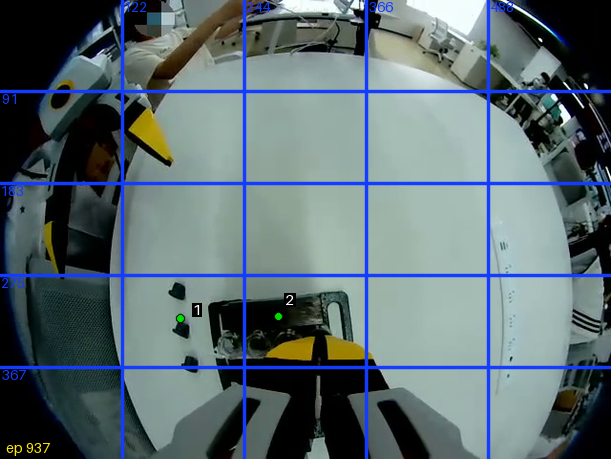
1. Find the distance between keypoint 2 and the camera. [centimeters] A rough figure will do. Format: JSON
{"result_cm": 14}
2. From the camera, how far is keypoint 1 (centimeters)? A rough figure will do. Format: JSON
{"result_cm": 18}
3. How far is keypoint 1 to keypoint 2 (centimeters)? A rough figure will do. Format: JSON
{"result_cm": 13}
